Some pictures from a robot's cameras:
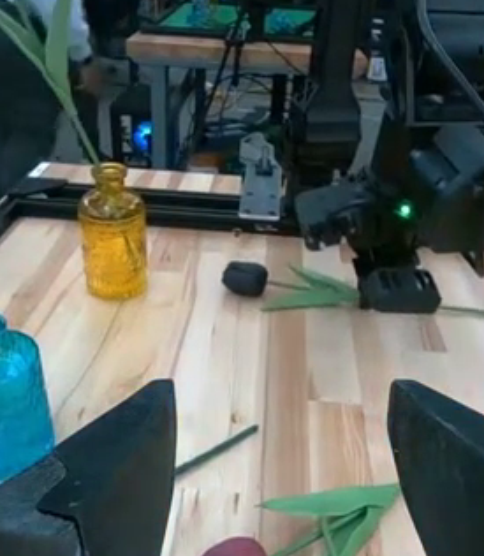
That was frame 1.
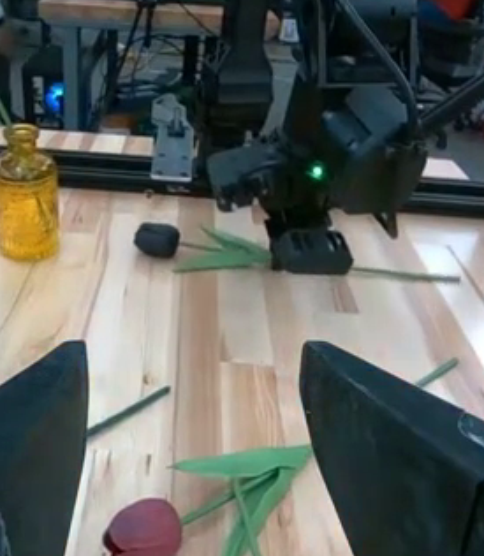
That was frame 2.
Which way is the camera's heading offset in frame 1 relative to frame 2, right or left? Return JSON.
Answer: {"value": "left"}
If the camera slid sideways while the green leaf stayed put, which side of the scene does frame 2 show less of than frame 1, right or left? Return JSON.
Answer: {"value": "left"}
